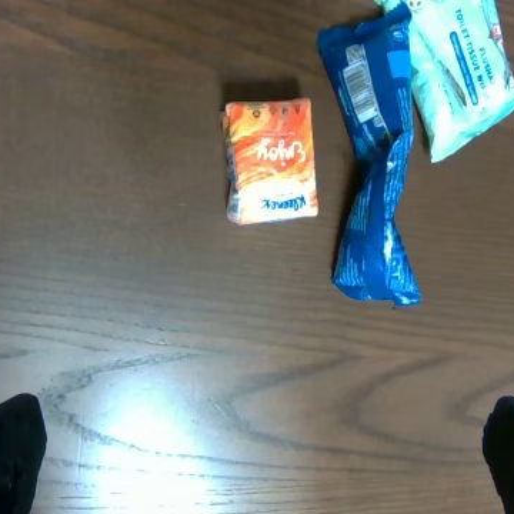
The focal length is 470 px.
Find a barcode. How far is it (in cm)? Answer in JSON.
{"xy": [359, 80], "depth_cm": 29.1}
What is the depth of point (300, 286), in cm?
33.1
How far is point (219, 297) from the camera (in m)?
0.316
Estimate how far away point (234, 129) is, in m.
0.271
